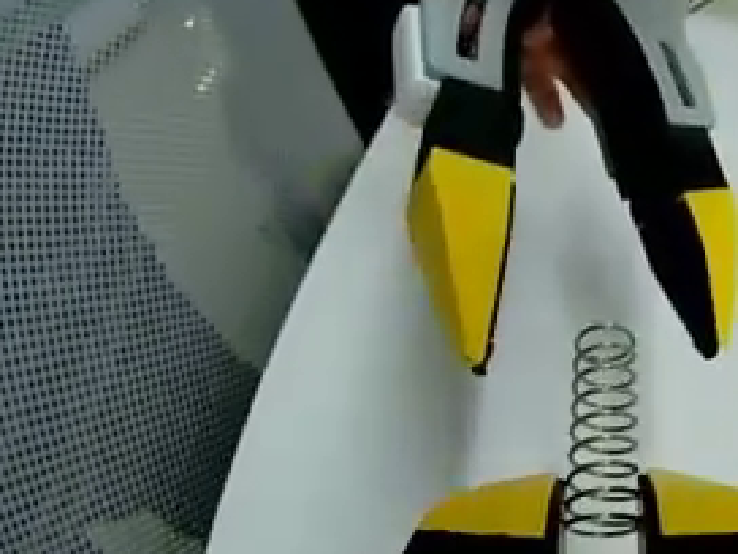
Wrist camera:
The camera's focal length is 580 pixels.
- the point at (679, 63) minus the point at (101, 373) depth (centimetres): -5
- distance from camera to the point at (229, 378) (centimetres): 25
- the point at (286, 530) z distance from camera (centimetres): 19
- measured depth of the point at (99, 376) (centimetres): 20
